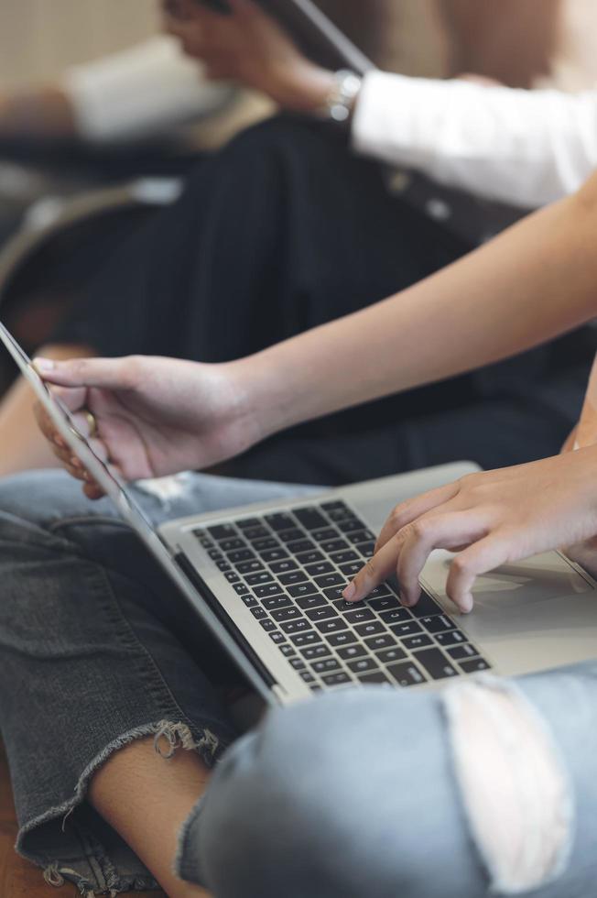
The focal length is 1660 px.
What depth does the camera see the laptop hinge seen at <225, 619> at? around 99.0 centimeters
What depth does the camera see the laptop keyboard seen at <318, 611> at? around 98.6 centimeters
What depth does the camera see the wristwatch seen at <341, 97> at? around 147.1 centimeters
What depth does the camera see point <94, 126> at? around 186.7 centimeters
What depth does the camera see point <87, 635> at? around 107.7 centimeters
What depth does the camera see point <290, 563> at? around 104.1 centimeters
